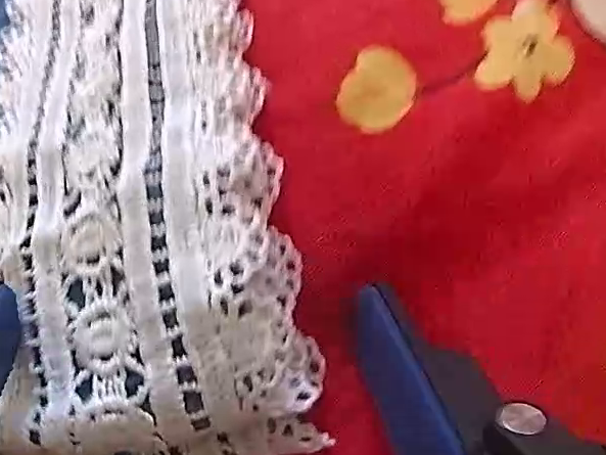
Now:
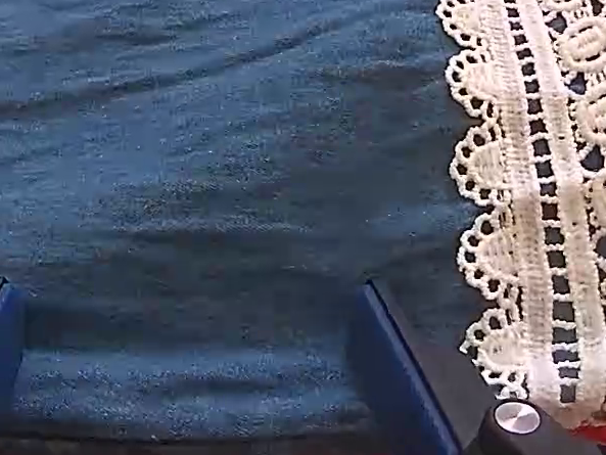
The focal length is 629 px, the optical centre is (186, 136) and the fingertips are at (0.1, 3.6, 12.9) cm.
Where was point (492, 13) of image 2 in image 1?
[32, 77]
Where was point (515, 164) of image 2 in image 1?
[15, 221]
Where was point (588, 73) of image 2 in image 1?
[87, 117]
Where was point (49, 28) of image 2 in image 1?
out of view
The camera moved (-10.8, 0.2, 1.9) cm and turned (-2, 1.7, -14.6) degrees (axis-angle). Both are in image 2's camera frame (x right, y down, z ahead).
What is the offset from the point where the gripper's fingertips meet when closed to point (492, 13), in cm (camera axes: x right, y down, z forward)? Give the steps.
In image 1: (32, 77)
Lens distortion: noticeable, but triangulation still works here
Without the rotation = (32, 77) rotated by (2, -1.7, 14.6) degrees = (34, 15)
Parallax in x = 34 − 492 = -458 px
Pixels from centre = 34 − 186 = -152 px
Depth = (focal length × move right − pixels from centre × move ahead) / parallax = (629 × (-10.8) − (-152) × 1.9) / (-458) = (-6793.2 − (-288.8)) / (-458) = -6504.4 / (-458) = 14.2 cm
Right of the camera ≈ 7.7 cm
Down from the camera ≈ -3.1 cm
Offset = (right, down, depth) − fingertips = (7.7, -3.1, 14.2) − (0.1, 3.6, 12.9) = (7.6, -6.7, 1.3) cm
Is that point where the fingertips would close? no
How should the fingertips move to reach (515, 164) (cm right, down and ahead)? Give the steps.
In image 1: (15, 221)
Lens distortion: noticeable, but triangulation still works here
Without the rotation = (15, 221) rotated by (2, -1.7, 14.6) degrees = (-18, 151)
Parallax in x = -18 − 515 = -533 px
Pixels from centre = -18 − 186 = -204 px
Depth = (focal length × move right − pixels from centre × move ahead) / parallax = (629 × (-10.8) − (-204) × 1.9) / (-533) = (-6793.2 − (-387.6)) / (-533) = -6405.6 / (-533) = 12.0 cm
Right of the camera ≈ 7.0 cm
Down from the camera ≈ 0.6 cm
Offset = (right, down, depth) − fingertips = (7.0, 0.6, 12.0) − (0.1, 3.6, 12.9) = (6.9, -3.0, -0.9) cm
Is that point where the fingertips would close? no
